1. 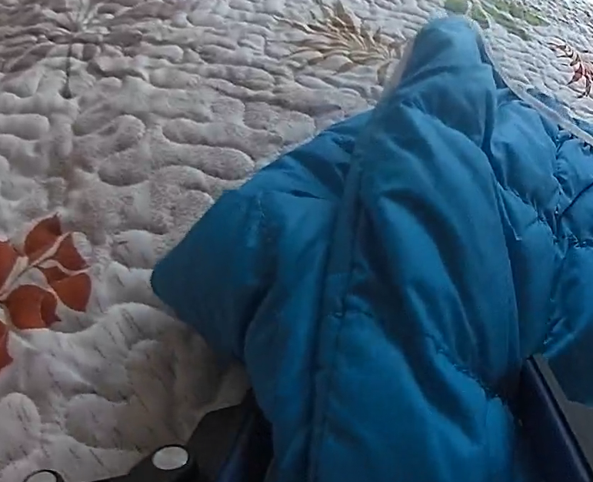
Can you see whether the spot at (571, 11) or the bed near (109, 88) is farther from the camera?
The spot at (571, 11)

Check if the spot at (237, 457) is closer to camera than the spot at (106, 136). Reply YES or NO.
YES

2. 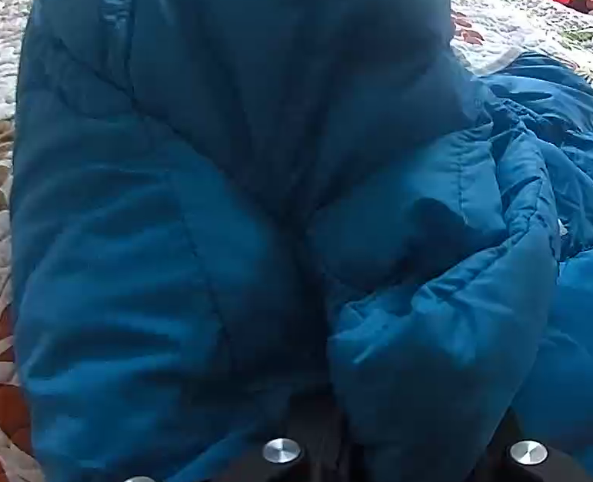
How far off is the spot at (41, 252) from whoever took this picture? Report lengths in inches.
5 inches

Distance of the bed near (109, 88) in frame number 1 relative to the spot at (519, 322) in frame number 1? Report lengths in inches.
8 inches

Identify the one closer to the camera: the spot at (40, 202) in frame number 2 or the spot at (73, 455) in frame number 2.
The spot at (73, 455) in frame number 2

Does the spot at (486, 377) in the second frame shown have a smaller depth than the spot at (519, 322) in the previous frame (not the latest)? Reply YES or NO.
YES

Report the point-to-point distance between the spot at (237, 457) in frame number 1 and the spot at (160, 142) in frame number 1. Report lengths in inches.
6 inches

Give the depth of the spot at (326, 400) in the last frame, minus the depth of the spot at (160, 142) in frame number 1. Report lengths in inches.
-4 inches

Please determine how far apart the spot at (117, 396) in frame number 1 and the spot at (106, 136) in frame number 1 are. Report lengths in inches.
4 inches

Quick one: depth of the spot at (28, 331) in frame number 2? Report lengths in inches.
4 inches

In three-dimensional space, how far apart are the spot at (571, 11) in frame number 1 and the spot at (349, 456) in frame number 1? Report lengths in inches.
22 inches

